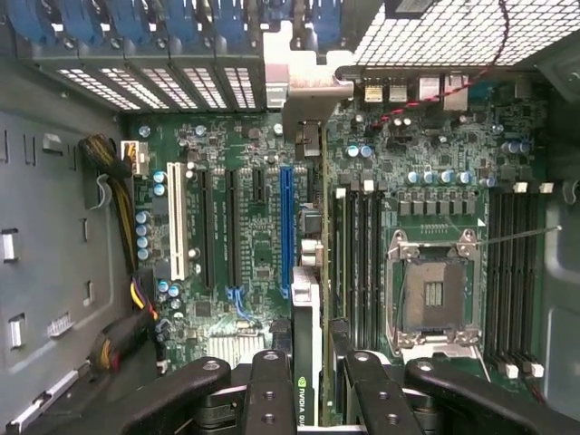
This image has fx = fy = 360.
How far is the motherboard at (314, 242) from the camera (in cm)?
27.8
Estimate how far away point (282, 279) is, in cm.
27.4
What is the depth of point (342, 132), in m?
0.273
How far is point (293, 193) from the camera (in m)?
0.270
